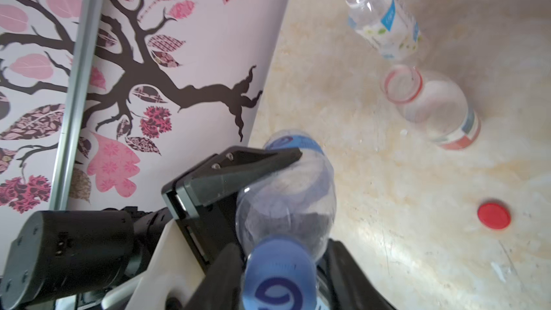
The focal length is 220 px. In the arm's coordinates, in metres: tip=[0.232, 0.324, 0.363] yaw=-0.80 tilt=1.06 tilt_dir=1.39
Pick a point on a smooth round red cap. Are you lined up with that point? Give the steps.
Smooth round red cap: pixel (493, 215)
Where the gripper would land if it went straight down: (284, 254)
Error right in the image ≈ 0.049 m
Error up in the image ≈ 0.012 m
Image right, in the arm's axes = (cos(yaw), sin(yaw)) = (cos(-0.80), sin(-0.80)) = (0.697, -0.717)
Image up, in the arm's axes = (-sin(yaw), cos(yaw)) = (0.717, 0.697)
Move = error right × image right + error up × image up = 0.049 × (0.697, -0.717) + 0.012 × (0.717, 0.697) = (0.043, -0.027) m
Goal = tip + move = (0.232, 0.324) + (0.043, -0.027) = (0.275, 0.297) m
Length of the move = √(0.043² + (-0.027)²) = 0.051 m
Lined up (within 0.02 m)? 0.051 ≥ 0.02, so no
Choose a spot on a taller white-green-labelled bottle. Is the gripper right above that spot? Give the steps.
Taller white-green-labelled bottle: pixel (384, 26)
Where the gripper would land if it went straight down: (284, 254)
Error right in the image ≈ 0.004 m
Error up in the image ≈ 0.221 m
Image right, in the arm's axes = (cos(yaw), sin(yaw)) = (cos(-0.80), sin(-0.80)) = (0.697, -0.717)
Image up, in the arm's axes = (-sin(yaw), cos(yaw)) = (0.717, 0.697)
Move = error right × image right + error up × image up = 0.004 × (0.697, -0.717) + 0.221 × (0.717, 0.697) = (0.161, 0.151) m
Goal = tip + move = (0.232, 0.324) + (0.161, 0.151) = (0.393, 0.475) m
Length of the move = √(0.161² + 0.151²) = 0.221 m
Lined up (within 0.02 m)? 0.221 ≥ 0.02, so no
